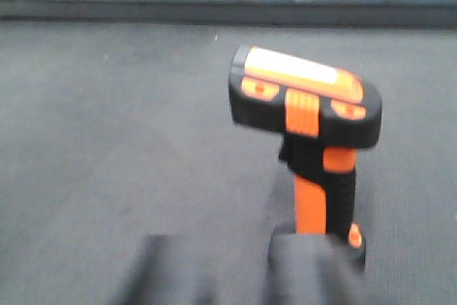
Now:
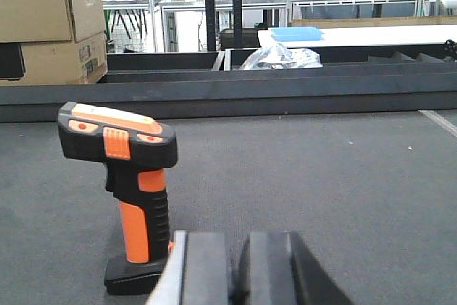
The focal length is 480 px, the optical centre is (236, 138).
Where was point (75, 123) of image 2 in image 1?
[249, 84]
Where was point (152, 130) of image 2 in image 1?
[350, 95]
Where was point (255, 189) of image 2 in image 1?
[452, 142]
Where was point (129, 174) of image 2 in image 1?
[312, 148]
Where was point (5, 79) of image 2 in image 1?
out of view
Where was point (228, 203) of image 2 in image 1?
[416, 160]
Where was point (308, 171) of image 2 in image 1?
out of view
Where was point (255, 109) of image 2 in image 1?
[448, 20]
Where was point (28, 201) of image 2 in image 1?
[184, 127]
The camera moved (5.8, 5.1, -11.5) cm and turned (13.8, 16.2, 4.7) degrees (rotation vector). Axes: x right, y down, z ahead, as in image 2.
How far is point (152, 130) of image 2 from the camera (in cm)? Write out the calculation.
In image 1: (350, 95)
Lens distortion: small
With the camera's turn undone = (350, 95) rotated by (-13.8, -16.2, -4.7) degrees = (213, 208)
Parallax in y = 208 - 130 = 78 px
Pixels from centre = 208 - 138 = 70 px
Depth = (focal length * move down - pixels from centre * move ahead) / parallax = (480 * 5.1 - 70 * (-11.5)) / 78 = (2448 - (-805)) / 78 = 3253 / 78 = 41.7 cm
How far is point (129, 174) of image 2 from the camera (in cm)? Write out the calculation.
In image 1: (312, 148)
Lens distortion: small
With the camera's turn undone = (312, 148) rotated by (-13.8, -16.2, -4.7) degrees = (181, 266)
Parallax in y = 266 - 174 = 92 px
Pixels from centre = 266 - 138 = 128 px
Depth = (focal length * move down - pixels from centre * move ahead) / parallax = (480 * 5.1 - 128 * (-11.5)) / 92 = (2448 - (-1472)) / 92 = 3920 / 92 = 42.6 cm
